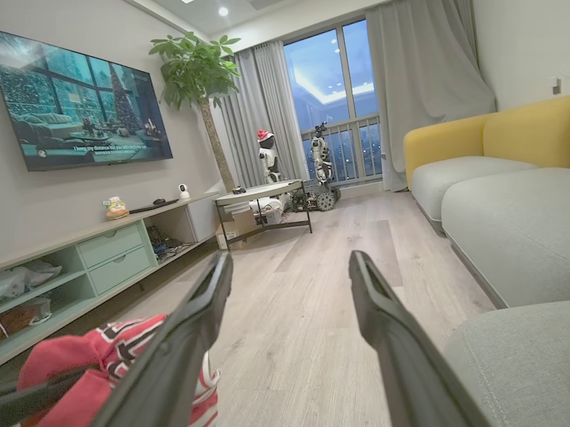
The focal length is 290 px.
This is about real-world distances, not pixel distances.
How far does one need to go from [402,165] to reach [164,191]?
247.5 centimetres

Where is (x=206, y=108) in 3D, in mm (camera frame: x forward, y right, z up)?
(2879, -761, 1017)

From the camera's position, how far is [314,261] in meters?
1.82

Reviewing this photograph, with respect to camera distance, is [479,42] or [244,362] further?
[479,42]

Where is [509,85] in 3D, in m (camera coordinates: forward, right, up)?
(2.447, 1.906, 1.094)

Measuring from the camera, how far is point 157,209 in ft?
6.69

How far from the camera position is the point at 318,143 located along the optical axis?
329.6 cm

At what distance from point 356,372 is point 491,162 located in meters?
1.61

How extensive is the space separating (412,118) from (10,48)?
3.28 m

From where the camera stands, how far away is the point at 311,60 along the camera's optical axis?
3.77 m

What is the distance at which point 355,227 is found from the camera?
233.9cm

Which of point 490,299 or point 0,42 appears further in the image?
point 0,42

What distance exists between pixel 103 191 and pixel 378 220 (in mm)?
2033

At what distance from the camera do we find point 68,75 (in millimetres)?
1782

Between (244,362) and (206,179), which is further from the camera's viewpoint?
(206,179)

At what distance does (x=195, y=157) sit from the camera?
117.24 inches

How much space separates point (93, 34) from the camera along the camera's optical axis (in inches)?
81.90
